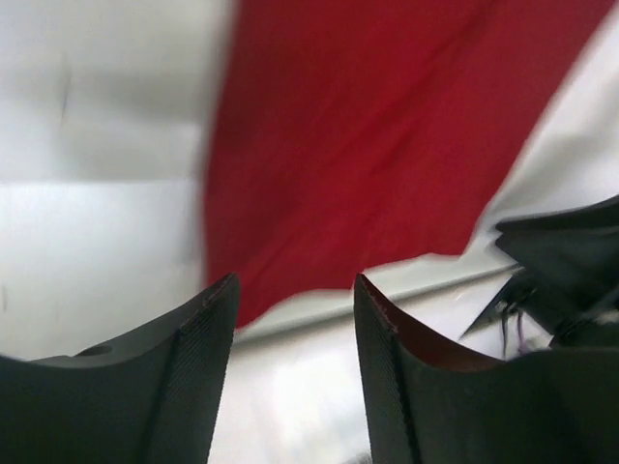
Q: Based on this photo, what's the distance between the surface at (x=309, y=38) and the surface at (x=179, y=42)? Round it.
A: Around 5 centimetres.
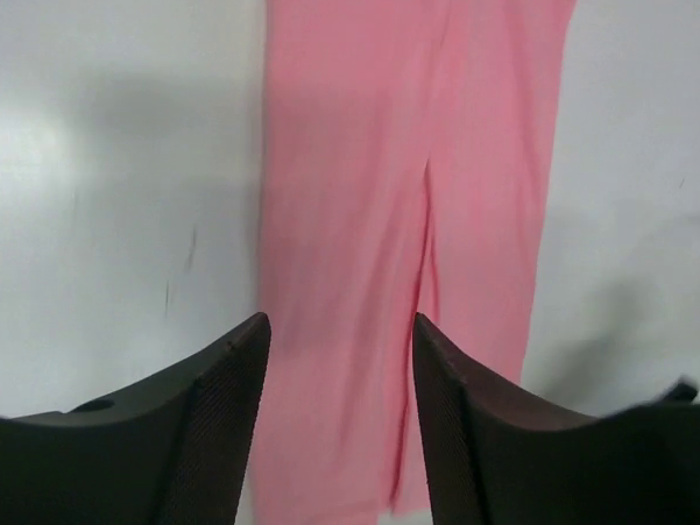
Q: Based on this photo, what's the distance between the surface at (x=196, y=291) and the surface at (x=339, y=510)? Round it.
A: Around 19 centimetres.
